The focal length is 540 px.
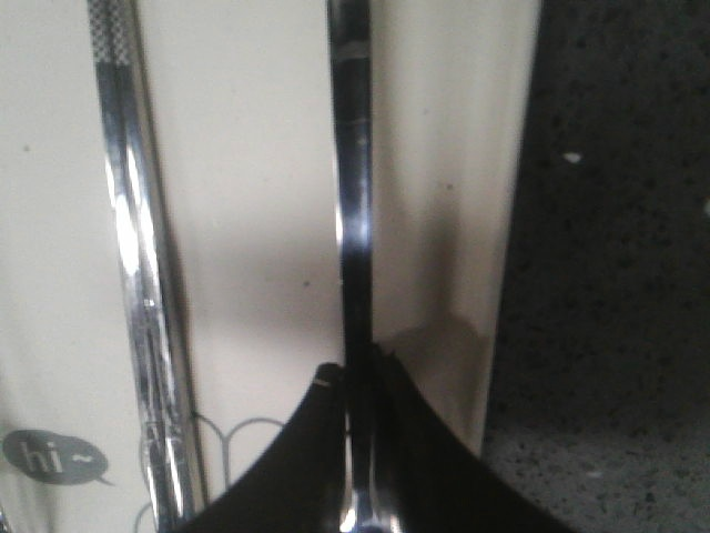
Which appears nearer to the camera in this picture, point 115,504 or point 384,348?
point 384,348

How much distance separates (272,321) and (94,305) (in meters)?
0.05

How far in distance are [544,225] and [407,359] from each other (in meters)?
0.04

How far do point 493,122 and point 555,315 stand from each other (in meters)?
0.04

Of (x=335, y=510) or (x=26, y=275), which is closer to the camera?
(x=335, y=510)

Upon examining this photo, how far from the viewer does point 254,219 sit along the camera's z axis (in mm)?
124

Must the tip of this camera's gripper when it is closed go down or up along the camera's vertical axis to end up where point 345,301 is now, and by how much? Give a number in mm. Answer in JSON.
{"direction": "up", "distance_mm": 21}

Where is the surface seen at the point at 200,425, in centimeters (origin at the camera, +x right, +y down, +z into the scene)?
(-4.0, 4.5, 14.4)

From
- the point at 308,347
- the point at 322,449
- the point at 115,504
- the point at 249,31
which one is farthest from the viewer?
the point at 115,504

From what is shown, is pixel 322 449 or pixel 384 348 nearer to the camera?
pixel 322 449

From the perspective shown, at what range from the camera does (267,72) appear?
0.11 meters

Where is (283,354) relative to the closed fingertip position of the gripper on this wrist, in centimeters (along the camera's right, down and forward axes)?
(-2.0, -0.7, 1.7)

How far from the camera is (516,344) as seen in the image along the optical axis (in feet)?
0.41

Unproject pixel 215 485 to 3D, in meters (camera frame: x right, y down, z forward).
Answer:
(-0.037, 0.063, 0.149)

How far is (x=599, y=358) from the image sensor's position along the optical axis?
0.12 meters

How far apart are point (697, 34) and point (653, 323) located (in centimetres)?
5.8

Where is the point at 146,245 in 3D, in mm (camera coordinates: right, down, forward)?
(-48, -2, 129)

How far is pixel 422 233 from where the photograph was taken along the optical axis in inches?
4.64

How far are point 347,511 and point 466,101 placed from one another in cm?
9.9

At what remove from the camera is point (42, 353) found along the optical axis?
14.5cm

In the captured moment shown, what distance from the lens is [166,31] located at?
4.49 inches

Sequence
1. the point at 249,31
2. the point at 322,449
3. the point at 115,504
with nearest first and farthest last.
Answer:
1. the point at 322,449
2. the point at 249,31
3. the point at 115,504

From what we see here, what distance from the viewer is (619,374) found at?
12.3 cm

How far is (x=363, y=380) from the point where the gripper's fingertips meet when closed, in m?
0.006

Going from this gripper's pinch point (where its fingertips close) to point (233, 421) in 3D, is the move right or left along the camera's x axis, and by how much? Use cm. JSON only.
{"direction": "left", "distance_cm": 3.3}

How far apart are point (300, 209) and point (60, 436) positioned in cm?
9.7

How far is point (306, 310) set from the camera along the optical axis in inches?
5.06
